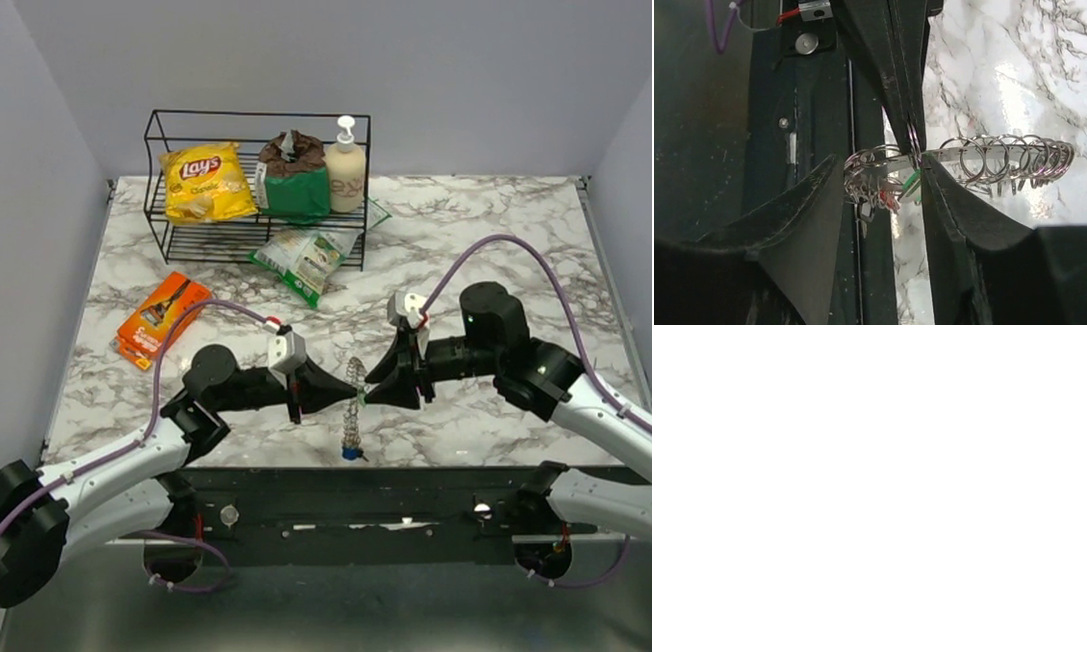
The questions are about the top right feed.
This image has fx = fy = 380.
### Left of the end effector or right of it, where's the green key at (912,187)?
Right, no doubt.

